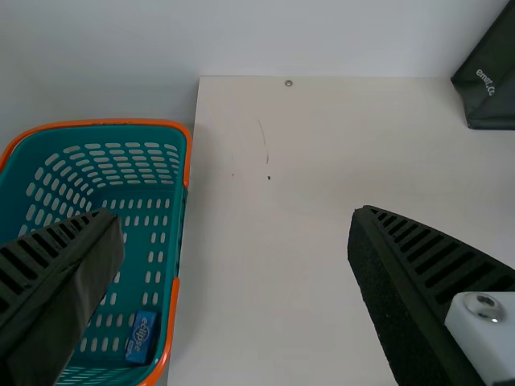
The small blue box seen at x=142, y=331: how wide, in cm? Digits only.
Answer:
3.8
